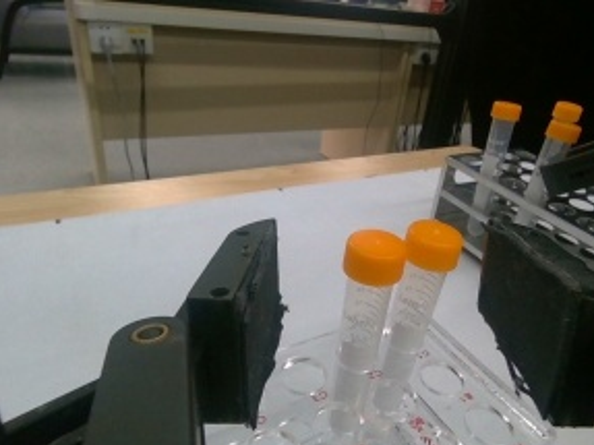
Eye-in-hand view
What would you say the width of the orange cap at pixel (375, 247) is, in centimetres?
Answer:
I'd estimate 2.0 centimetres.
